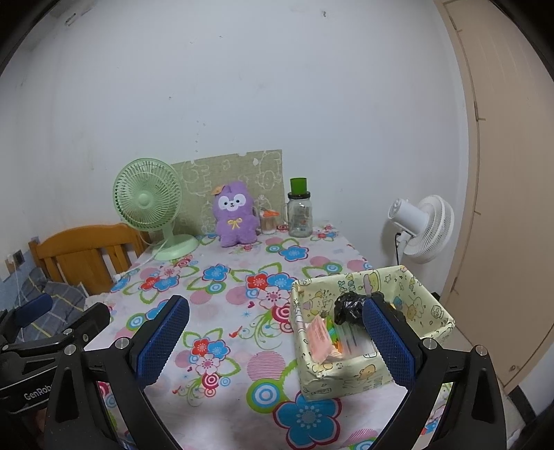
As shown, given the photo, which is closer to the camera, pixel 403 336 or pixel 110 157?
pixel 403 336

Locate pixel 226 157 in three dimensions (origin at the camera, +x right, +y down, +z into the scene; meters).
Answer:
(-0.172, -0.283, 0.711)

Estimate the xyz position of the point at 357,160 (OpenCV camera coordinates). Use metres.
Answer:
(0.324, -0.304, 0.760)

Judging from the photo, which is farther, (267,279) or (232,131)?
(232,131)

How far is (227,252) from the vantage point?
2.103 feet

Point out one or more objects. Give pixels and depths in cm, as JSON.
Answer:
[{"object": "yellow cartoon-print box", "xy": [346, 374], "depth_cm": 17.0}, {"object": "purple plush toy", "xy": [235, 215], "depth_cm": 66.9}, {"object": "crumpled black bag", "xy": [350, 307], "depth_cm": 26.2}]

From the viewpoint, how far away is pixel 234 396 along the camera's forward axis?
23.2 cm

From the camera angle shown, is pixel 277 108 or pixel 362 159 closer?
pixel 277 108

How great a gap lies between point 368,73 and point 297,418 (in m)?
1.041

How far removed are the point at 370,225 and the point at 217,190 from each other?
0.654 meters

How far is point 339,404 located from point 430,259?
2.267ft

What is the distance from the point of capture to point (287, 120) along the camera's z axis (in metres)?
0.681

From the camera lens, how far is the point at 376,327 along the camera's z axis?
0.090 m

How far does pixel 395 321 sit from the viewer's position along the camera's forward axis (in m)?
0.080

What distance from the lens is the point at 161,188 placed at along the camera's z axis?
0.513 m

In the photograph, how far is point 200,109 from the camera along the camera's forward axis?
24.64 inches

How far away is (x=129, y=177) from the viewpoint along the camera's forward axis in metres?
0.473

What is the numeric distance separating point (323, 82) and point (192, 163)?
0.577 metres
